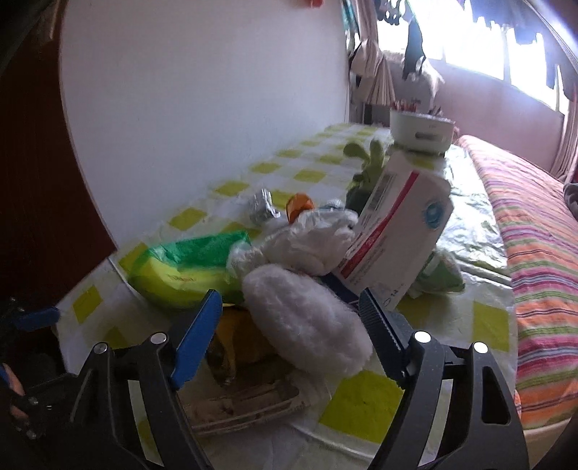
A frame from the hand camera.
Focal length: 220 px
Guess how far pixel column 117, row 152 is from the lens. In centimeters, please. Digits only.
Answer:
38.0
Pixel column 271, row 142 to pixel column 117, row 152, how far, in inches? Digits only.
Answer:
23.3
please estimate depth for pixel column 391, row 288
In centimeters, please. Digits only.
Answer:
15.0
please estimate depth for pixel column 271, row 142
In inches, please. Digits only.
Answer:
32.8
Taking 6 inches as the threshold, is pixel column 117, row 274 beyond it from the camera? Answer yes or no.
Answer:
Yes
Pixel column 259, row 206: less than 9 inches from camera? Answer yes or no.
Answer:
No
